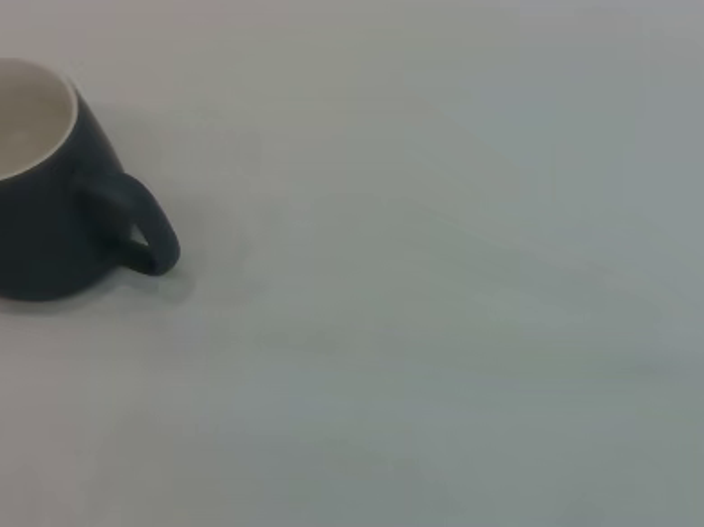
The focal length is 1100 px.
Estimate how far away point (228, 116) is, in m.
0.621
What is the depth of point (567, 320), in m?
0.559
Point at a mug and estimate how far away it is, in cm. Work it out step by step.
Position in the image: (44, 213)
Opposite edges: (60, 74), (60, 296)
Apparent size = 296 - 74 = 222 px
True size ~ 10.9 cm
Depth = focal length * true size / apparent size = 1100 * 10.9 / 222 = 54.0 cm
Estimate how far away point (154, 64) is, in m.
0.639
